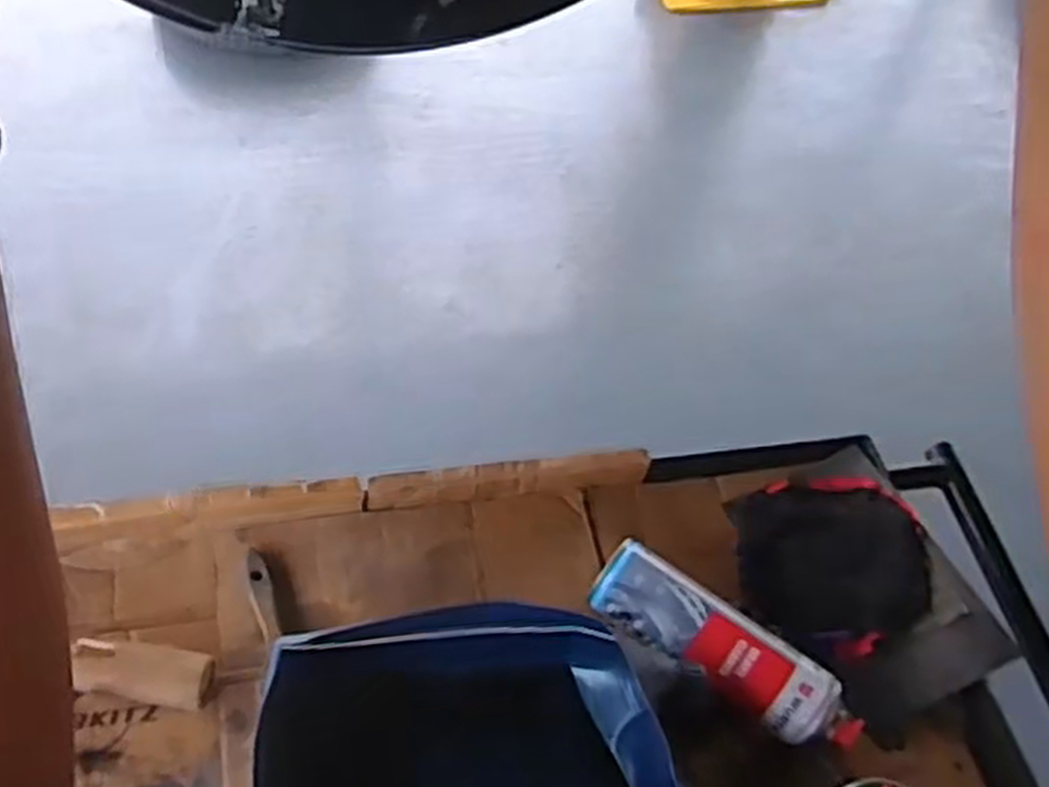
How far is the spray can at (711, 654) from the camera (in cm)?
80.3
